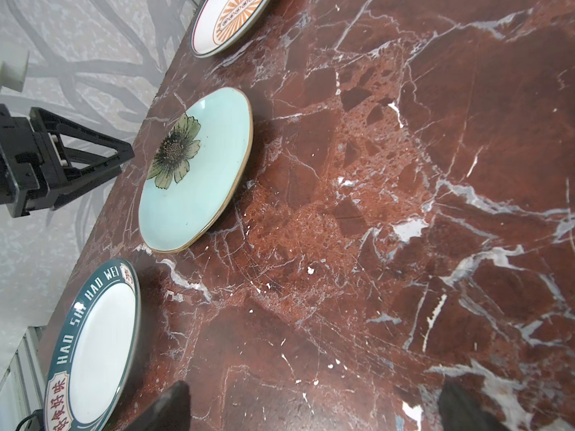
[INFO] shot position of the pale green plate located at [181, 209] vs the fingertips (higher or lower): higher
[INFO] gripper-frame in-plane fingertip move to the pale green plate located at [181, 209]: left: 161 millimetres, down: 28 millimetres
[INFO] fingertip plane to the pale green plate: 243 millimetres
